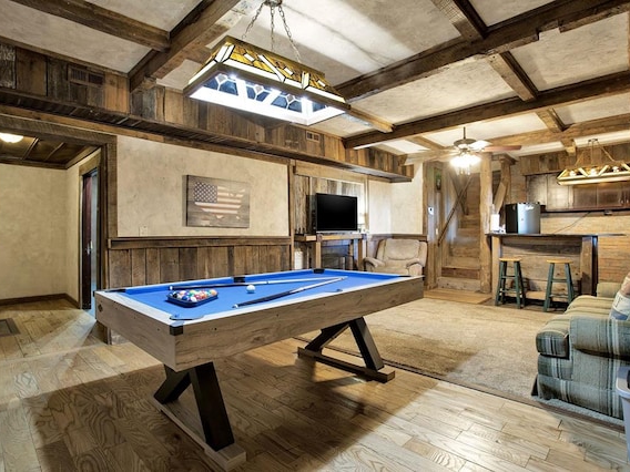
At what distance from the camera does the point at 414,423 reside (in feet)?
7.28

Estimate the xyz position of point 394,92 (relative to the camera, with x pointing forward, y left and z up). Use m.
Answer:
(4.07, -0.87, 1.58)

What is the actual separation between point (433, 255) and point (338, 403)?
5476mm

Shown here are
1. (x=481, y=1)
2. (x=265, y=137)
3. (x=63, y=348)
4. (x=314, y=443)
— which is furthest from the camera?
(x=265, y=137)

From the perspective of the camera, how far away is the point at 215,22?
7.68 feet

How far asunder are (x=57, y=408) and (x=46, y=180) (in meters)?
5.42

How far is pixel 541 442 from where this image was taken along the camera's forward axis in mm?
2027

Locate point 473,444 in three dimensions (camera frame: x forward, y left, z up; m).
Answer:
(2.00, -0.85, -1.13)

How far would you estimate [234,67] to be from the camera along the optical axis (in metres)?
1.77

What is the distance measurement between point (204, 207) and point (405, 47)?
2784 millimetres

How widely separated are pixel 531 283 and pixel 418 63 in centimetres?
450

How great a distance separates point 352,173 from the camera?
6743mm

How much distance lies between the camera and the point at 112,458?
1876 millimetres

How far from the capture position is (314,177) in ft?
20.0

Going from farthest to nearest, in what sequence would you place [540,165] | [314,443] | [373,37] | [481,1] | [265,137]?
1. [540,165]
2. [265,137]
3. [373,37]
4. [481,1]
5. [314,443]

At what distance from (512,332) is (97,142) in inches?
193

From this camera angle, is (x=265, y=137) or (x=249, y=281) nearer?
(x=249, y=281)

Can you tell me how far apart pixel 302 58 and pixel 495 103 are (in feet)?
8.36

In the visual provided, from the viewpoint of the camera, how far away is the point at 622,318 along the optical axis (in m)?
2.41

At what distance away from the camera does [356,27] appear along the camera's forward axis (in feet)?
9.00

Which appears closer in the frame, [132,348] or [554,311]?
[132,348]

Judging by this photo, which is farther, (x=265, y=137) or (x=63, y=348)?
(x=265, y=137)

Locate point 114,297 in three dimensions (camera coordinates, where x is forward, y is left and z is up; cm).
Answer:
(222, 122, -38)
